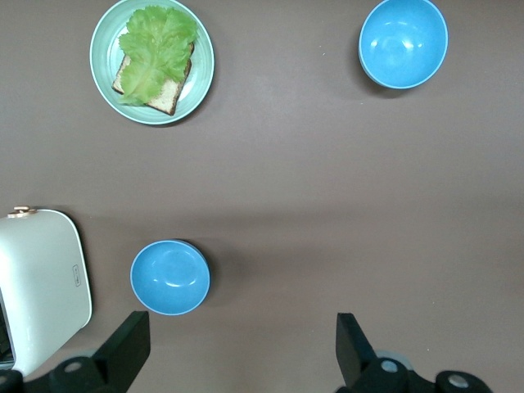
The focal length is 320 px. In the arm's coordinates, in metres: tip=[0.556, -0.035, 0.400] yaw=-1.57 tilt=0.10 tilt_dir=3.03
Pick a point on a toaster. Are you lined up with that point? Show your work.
Toaster: at (44, 284)
Going straight down, the gripper lands at: (261, 192)
Offset right in the image ≈ -0.325 m
Offset up in the image ≈ -0.113 m
Image right, in the arm's axes = (cos(yaw), sin(yaw)) = (cos(-1.57), sin(-1.57)) = (0.001, -1.000)
Image up, in the arm's axes = (-sin(yaw), cos(yaw)) = (1.000, 0.001)
Move = offset right × image right + offset up × image up = -0.325 × (0.001, -1.000) + (-0.113) × (1.000, 0.001) = (-0.113, 0.325) m
New position = tip + move = (0.556, -0.035) + (-0.113, 0.325) = (0.443, 0.290) m
Distance to move = √((-0.113)² + 0.325²) = 0.344 m
Lined up (within 0.02 m)? 0.344 ≥ 0.02, so no
